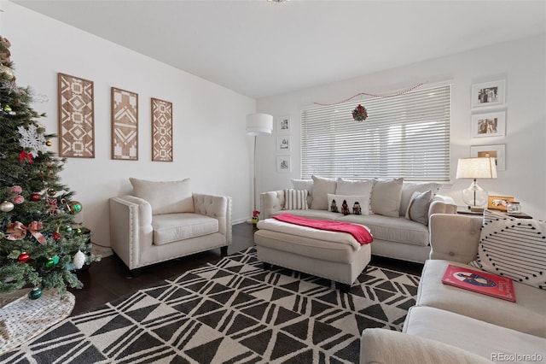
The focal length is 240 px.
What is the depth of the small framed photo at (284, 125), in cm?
476.6
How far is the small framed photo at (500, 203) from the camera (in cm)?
288.5
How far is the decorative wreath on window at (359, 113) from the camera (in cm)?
384.8
